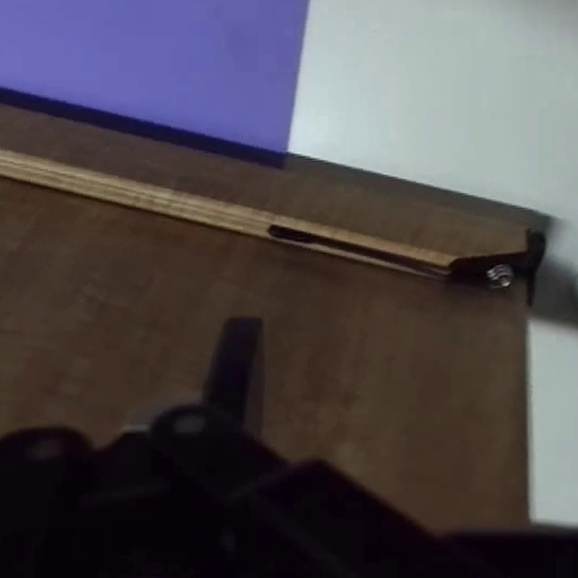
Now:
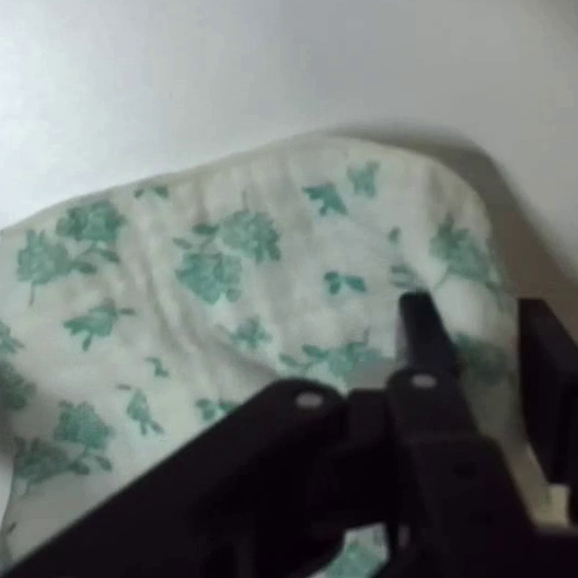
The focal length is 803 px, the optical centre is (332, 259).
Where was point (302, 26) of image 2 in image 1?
out of view
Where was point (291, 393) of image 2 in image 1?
on the gripper
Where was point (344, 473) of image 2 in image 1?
on the gripper
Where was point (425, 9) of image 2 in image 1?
out of view
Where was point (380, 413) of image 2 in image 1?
on the gripper
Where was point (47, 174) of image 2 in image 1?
out of view
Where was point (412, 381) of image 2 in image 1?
on the gripper
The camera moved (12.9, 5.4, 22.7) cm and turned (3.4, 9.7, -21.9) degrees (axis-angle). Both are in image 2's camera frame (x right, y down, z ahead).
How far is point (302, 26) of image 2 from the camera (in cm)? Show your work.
Match in image 1: out of view, so can't triangulate
Depth by eye ≈ 17.5 cm
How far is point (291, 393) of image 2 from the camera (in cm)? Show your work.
Match in image 1: it moves with the camera, so can't triangulate
Depth by eye ≈ 12.0 cm
